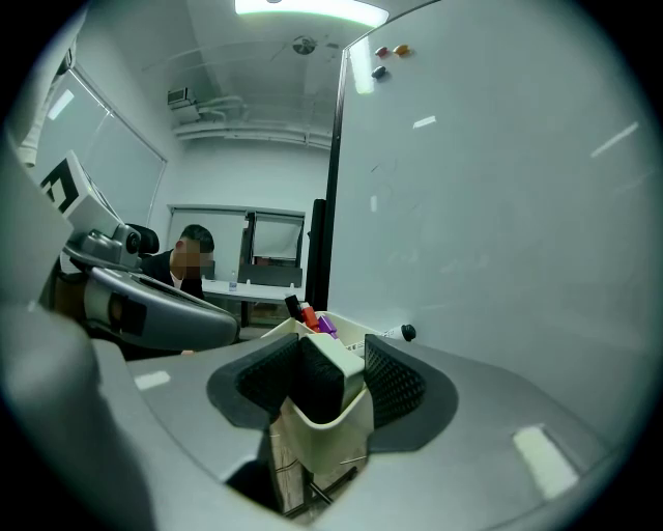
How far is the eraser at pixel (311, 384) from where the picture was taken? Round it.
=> 10 cm.
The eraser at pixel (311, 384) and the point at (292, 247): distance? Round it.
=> 232 cm.
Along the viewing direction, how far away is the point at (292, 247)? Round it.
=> 232 cm.
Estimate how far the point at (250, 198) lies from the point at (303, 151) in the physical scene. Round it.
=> 105 cm.
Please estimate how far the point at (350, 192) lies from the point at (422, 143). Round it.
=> 10 cm.
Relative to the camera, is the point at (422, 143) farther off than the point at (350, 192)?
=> No.
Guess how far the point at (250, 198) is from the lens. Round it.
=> 196 cm.
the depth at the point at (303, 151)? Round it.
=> 207 cm.
